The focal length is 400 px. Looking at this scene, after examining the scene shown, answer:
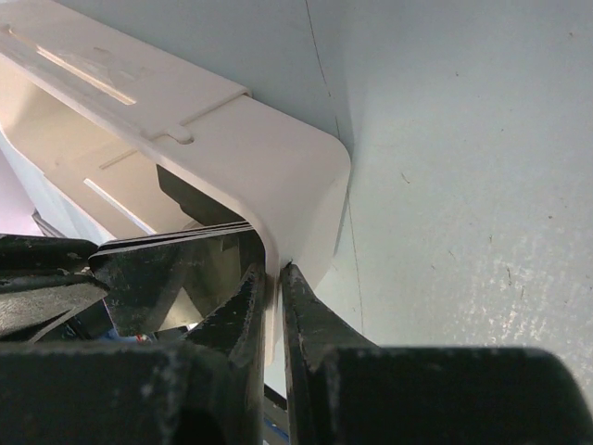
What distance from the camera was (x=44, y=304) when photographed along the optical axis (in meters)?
0.125

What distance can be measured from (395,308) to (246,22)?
0.479 ft

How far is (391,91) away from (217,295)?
0.098m

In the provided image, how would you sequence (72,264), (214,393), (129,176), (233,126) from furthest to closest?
(129,176), (233,126), (72,264), (214,393)

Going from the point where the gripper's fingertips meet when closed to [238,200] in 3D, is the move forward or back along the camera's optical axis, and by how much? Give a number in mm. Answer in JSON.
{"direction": "back", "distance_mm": 30}

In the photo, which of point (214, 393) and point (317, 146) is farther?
point (317, 146)

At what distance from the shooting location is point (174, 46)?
0.199m

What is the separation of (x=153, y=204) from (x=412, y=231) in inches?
6.15

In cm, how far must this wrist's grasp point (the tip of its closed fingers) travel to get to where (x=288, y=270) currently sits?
2.0

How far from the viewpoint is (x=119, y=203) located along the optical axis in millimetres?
240

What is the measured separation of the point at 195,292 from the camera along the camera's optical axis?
15.1 centimetres

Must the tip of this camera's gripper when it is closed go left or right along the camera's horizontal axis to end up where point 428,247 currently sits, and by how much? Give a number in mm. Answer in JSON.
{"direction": "right", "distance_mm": 61}

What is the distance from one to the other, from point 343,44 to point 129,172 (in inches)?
7.03

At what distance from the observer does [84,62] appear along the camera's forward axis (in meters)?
0.181

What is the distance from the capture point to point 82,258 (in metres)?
0.134

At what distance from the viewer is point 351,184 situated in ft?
0.566

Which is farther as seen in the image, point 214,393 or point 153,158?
point 153,158

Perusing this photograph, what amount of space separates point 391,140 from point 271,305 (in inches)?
3.20

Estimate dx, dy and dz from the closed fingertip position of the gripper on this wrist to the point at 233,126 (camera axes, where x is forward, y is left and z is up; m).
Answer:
(0.006, 0.017, 0.055)

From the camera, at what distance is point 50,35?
201mm

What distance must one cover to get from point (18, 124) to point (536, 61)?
0.314m

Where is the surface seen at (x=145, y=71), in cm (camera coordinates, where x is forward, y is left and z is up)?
(18.1, 7.0, 7.0)

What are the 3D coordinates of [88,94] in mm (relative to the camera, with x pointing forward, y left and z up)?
(160, 86, 53)

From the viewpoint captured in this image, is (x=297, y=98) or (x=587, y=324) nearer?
(x=587, y=324)

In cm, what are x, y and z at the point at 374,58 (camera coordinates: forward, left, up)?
(13.5, -2.6, 5.5)

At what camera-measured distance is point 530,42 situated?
106 millimetres

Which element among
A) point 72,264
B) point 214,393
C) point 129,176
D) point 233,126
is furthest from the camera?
point 129,176
